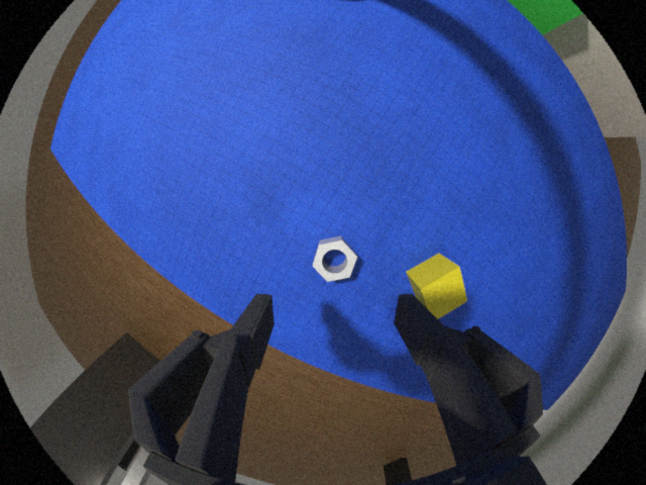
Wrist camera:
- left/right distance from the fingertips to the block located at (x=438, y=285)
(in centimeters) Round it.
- right: 9 cm
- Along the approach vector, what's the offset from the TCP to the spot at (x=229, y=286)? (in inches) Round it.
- 3 in
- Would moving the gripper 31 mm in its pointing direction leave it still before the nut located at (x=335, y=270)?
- yep
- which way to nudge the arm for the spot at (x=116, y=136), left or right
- left
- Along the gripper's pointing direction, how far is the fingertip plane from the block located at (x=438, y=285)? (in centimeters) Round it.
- 3 cm
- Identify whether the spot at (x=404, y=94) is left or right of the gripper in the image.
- right
